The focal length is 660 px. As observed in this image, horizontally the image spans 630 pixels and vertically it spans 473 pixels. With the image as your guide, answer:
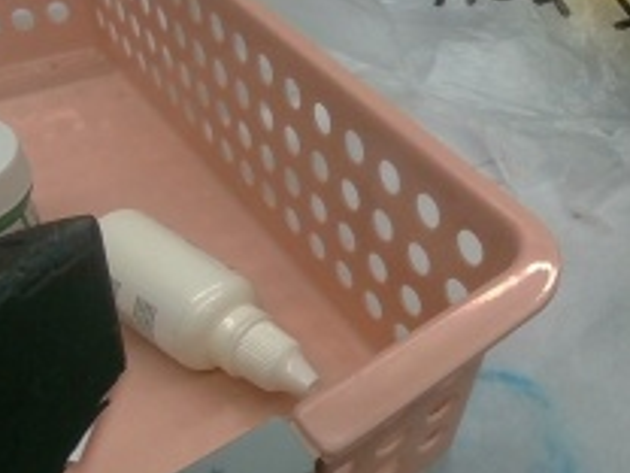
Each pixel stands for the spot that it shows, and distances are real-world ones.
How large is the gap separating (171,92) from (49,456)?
0.220 metres

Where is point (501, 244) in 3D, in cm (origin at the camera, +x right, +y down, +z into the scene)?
(4.0, 0.2, 13.6)

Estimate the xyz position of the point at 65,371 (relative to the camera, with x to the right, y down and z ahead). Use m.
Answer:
(-0.028, 0.015, 0.078)

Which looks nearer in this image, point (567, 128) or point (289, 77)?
point (289, 77)

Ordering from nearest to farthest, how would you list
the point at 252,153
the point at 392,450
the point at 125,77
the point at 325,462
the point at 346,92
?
the point at 325,462 < the point at 392,450 < the point at 346,92 < the point at 252,153 < the point at 125,77

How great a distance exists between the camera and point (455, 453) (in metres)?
0.183

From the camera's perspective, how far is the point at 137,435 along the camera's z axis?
7.50 inches

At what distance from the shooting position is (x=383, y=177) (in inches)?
6.58

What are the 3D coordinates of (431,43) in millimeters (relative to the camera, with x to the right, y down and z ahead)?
(61, -99, 343)

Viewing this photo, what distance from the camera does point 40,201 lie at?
0.263m

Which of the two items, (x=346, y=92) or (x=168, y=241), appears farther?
(x=168, y=241)

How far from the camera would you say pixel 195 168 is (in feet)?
0.902

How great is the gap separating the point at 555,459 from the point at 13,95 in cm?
26.9

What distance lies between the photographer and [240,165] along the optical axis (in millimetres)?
243

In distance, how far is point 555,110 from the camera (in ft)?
0.988

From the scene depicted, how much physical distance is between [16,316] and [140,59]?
24.1 centimetres

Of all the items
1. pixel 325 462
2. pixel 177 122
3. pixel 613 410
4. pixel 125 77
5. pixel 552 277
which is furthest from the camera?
pixel 125 77

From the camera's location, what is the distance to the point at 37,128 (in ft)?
0.967

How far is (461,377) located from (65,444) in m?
0.096

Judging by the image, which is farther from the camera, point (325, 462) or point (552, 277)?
point (552, 277)

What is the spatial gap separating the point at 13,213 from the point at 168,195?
7.4cm

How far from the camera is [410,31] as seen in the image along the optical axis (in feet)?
1.151

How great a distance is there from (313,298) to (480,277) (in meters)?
0.086
